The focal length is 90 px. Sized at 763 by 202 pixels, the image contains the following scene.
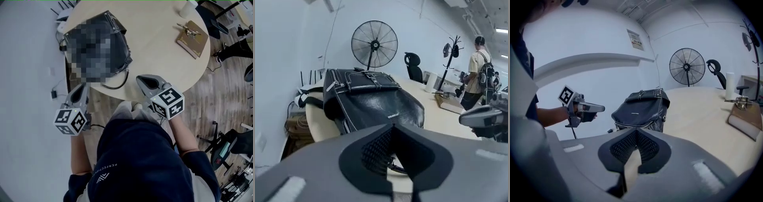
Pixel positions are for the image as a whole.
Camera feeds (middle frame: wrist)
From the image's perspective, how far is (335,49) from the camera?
1.314m

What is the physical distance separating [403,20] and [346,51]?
129.3cm

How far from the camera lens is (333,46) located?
1.274 meters

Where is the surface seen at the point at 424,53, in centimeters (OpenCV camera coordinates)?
(106.9, -114.9, 195.5)

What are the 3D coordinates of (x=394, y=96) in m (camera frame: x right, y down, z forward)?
(0.042, -0.015, 0.307)

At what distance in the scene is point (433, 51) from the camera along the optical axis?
1.995 m

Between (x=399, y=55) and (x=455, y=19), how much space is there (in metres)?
2.365

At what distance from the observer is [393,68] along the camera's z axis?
1.888 metres

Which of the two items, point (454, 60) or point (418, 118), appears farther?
point (454, 60)

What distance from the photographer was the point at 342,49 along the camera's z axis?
1355 millimetres

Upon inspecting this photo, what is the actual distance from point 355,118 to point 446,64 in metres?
3.252

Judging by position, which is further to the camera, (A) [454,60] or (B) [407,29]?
(A) [454,60]

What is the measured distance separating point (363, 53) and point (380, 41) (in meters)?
0.332

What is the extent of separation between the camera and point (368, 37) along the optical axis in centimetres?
121.9

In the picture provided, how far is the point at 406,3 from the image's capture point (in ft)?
3.916

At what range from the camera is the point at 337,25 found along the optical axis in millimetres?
1119
